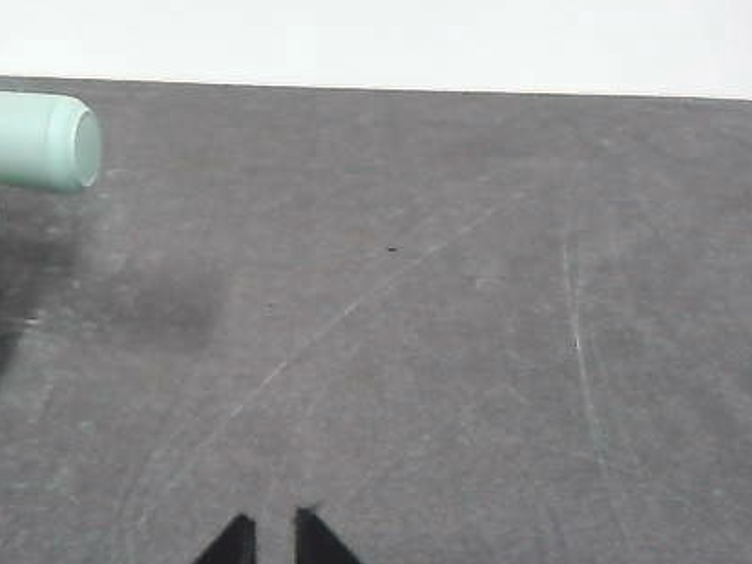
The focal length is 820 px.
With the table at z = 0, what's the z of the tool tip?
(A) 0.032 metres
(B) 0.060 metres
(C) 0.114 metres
(C)
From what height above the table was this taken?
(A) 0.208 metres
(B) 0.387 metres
(A)
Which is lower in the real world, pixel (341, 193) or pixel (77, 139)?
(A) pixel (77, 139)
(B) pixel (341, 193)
(B)
